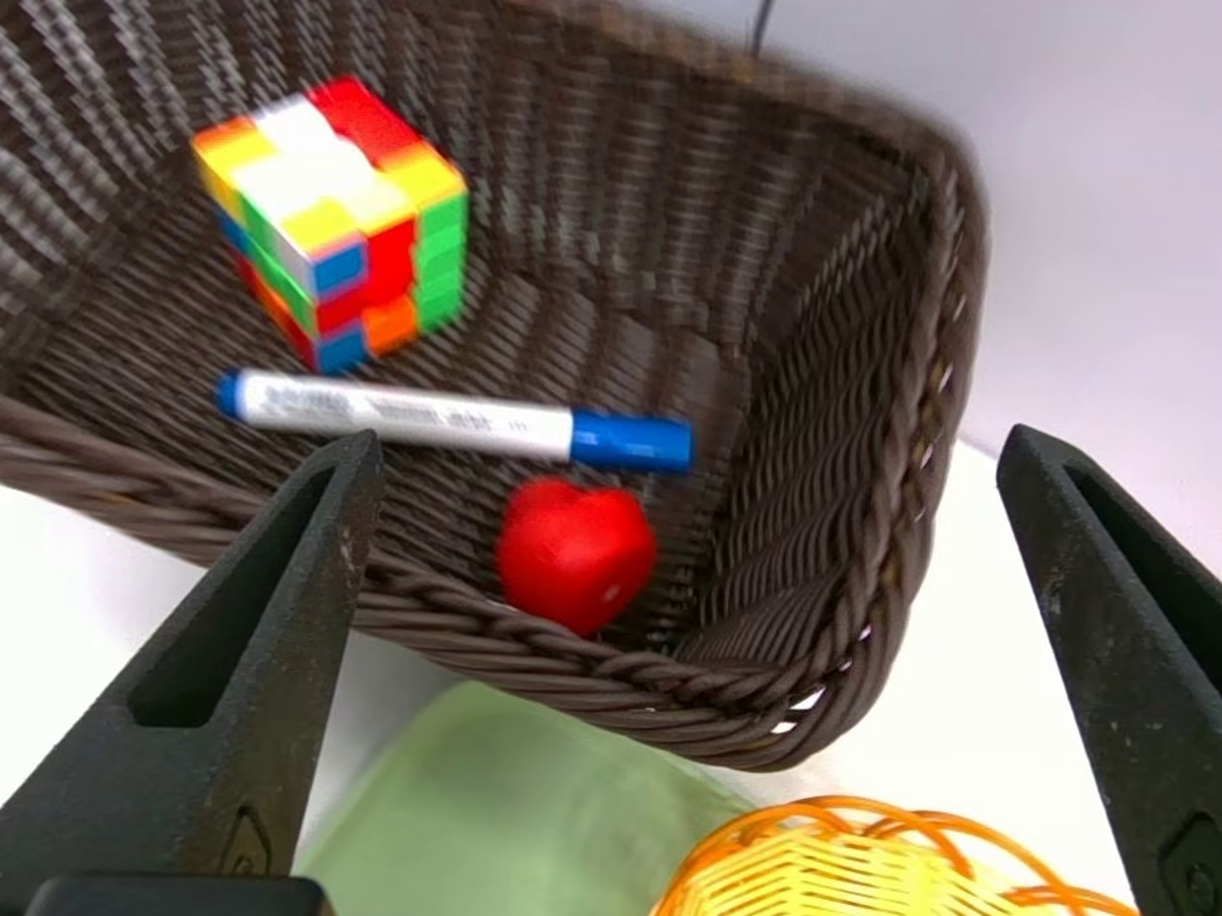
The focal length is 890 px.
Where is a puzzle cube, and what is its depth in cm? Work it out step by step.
Position in the image: (335, 188)
Opposite edges: (297, 96), (399, 346)
Span in pixels = √((399 − 297)² + (346 − 96)²) = 270 px
Actual span ≈ 8.1 cm
Distance from the camera = focal length × actual span / span in pixels = 890 × 8.1 / 270 = 26.7 cm
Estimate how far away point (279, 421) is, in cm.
26.8
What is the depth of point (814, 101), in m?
0.249
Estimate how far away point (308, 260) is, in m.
0.242
